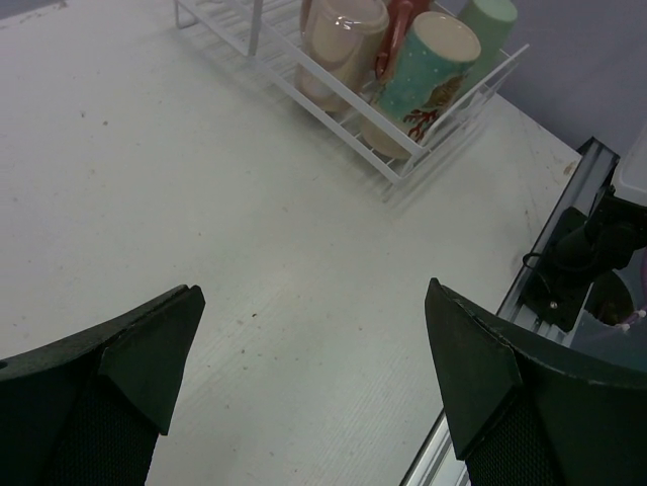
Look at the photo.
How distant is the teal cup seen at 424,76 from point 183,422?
I'd say 39.5 cm.
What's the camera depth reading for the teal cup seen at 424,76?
It's roughly 39.5 cm from the lens.
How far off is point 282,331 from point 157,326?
Approximately 28.7 cm.
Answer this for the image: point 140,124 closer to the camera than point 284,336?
no
